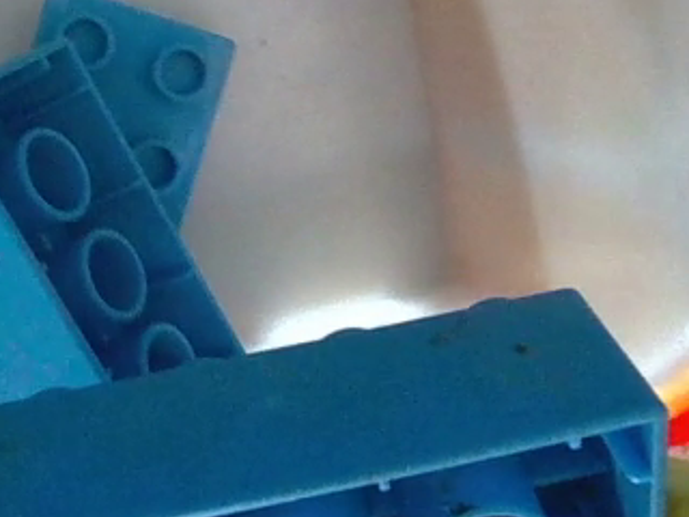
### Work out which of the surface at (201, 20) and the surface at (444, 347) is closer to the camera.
The surface at (444, 347).

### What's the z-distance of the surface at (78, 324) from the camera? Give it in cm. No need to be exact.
It's roughly 11 cm from the lens.

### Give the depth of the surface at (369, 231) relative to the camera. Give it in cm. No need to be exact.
I'd estimate 17 cm.

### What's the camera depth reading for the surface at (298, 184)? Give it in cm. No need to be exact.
Somewhere near 17 cm.

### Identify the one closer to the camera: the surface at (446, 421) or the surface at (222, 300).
Looks like the surface at (446, 421).

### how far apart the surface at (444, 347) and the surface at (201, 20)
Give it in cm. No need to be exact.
Close to 10 cm.

